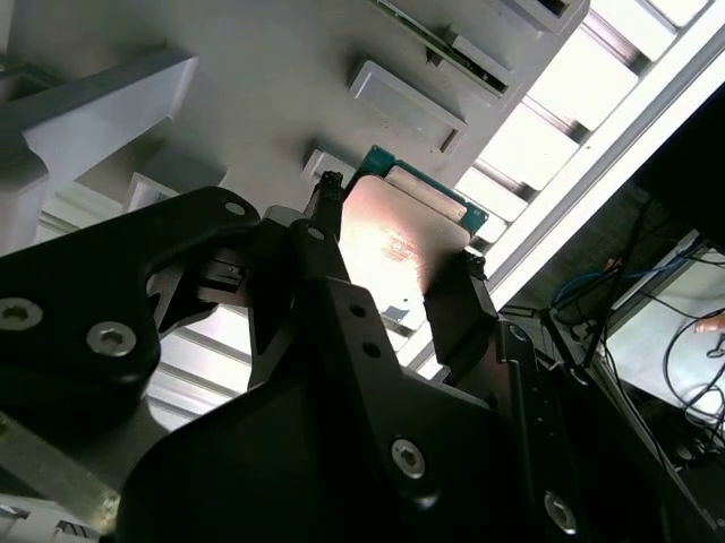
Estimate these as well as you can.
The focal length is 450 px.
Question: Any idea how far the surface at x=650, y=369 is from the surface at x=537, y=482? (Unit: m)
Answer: The surface at x=650, y=369 and the surface at x=537, y=482 sit about 1.517 meters from each other.

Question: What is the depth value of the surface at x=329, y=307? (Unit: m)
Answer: The estimated depth of the surface at x=329, y=307 from the camera is 0.084 meters.

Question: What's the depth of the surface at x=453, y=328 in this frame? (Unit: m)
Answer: Along the camera's viewing axis, the surface at x=453, y=328 is 0.136 meters out.

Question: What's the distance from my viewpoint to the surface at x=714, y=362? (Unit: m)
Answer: In this image, the depth of the surface at x=714, y=362 is roughly 1.301 meters.

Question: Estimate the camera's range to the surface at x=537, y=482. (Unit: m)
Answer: From the lens, the surface at x=537, y=482 is about 0.069 meters away.

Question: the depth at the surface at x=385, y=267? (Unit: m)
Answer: Relative to the camera, the surface at x=385, y=267 sits at a depth of 0.150 meters.

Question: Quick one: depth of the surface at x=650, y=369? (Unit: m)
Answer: The surface at x=650, y=369 has a depth from the camera of 1.313 meters.

